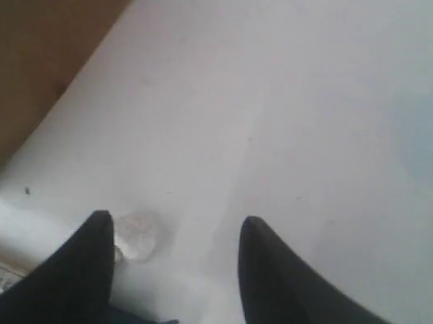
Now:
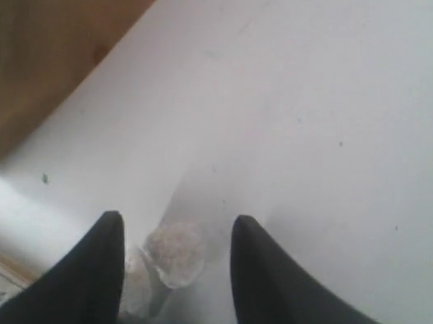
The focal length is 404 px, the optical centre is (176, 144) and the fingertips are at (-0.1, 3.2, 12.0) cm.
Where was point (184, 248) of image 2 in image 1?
[139, 230]
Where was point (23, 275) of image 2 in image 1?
[16, 265]
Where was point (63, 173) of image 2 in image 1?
[43, 186]
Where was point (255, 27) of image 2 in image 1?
[181, 59]
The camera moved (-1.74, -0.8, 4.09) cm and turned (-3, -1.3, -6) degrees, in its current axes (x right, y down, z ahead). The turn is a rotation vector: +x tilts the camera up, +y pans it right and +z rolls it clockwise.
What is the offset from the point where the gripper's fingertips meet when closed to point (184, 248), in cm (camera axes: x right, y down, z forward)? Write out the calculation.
Same point in image 1: (139, 230)
Lens distortion: small
Without the rotation = (139, 230) rotated by (3, 1.3, 6) degrees = (141, 204)
Parallax in y = 204 - 248 = -44 px
Pixels from centre = 204 - 144 = 60 px
Depth = (focal length × move down - pixels from centre × move ahead) / parallax = (404 × (-0.8) - 60 × 4.09) / (-44) = (-323.2 - 245.4) / (-44) = -568.6 / (-44) = 12.9 cm
Right of the camera = (x - centre x) × depth / focal length = (184 - 176) × 12.9 / 404 = 0.3 cm
Down from the camera = (y - centre y) × depth / focal length = (248 - 144) × 12.9 / 404 = 3.3 cm
Offset = (right, down, depth) - fingertips = (0.3, 3.3, 12.9) - (-0.1, 3.2, 12.0) = (0.4, 0.1, 0.9) cm
Between the fingers? maybe
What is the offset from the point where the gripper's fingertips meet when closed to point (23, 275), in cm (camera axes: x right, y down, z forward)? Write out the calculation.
Same point in image 1: (16, 265)
Lens distortion: small
Without the rotation = (16, 265) rotated by (3, 1.3, 6) degrees = (18, 225)
Parallax in y = 225 - 275 = -50 px
Pixels from centre = 225 - 144 = 81 px
Depth = (focal length × move down - pixels from centre × move ahead) / parallax = (404 × (-0.8) - 81 × 4.09) / (-50) = (-323.2 - 331.29) / (-50) = -654.49 / (-50) = 13.1 cm
Right of the camera = (x - centre x) × depth / focal length = (23 - 176) × 13.1 / 404 = -5.0 cm
Down from the camera = (y - centre y) × depth / focal length = (275 - 144) × 13.1 / 404 = 4.2 cm
Offset = (right, down, depth) - fingertips = (-5.0, 4.2, 13.1) - (-0.1, 3.2, 12.0) = (-4.9, 1.0, 1.1) cm
Between the fingers? maybe
